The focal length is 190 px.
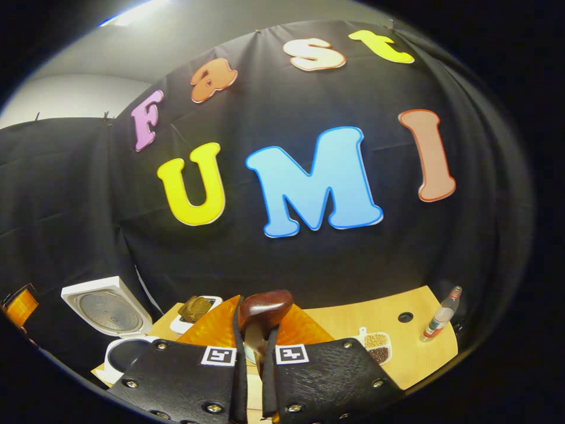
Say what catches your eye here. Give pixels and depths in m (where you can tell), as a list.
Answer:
- wooden table [397,347]
- open rice cooker [107,312]
- bottle [440,318]
- wooden spoon [265,305]: 0.087 m

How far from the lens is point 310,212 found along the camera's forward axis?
50.5cm

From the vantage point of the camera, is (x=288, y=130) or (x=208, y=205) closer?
(x=288, y=130)

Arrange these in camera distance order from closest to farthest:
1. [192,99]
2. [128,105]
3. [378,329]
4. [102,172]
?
[378,329] < [192,99] < [128,105] < [102,172]

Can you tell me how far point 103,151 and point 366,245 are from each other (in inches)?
57.95

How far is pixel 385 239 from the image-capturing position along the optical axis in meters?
0.47

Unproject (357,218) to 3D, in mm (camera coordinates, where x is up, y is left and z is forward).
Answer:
(-19, -202, 475)

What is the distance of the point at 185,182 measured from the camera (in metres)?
0.60

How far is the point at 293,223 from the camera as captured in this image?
1.721 ft

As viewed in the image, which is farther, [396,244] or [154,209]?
[154,209]

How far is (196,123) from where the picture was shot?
1.790ft

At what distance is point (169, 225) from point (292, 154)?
0.55 metres

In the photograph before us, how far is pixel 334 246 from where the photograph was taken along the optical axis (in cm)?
51.0

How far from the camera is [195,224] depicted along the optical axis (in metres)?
0.61

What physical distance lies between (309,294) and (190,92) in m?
0.95

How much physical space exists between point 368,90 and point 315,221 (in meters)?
0.48

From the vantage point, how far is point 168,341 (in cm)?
5.4

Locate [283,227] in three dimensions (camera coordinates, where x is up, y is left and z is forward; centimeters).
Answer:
(-5.0, -0.3, 53.5)
